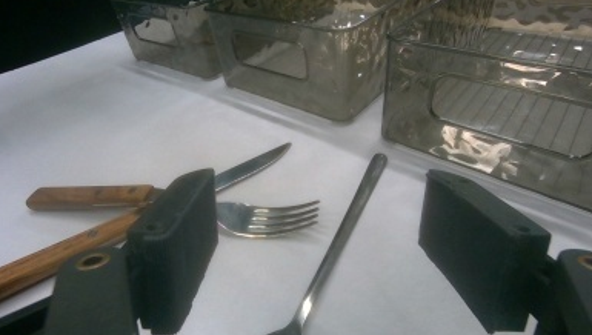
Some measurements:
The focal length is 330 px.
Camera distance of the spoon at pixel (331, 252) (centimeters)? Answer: Roughly 18.2cm.
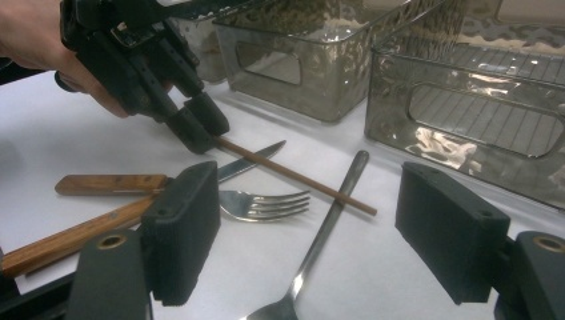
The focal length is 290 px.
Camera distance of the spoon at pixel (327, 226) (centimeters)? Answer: Roughly 18.7cm.
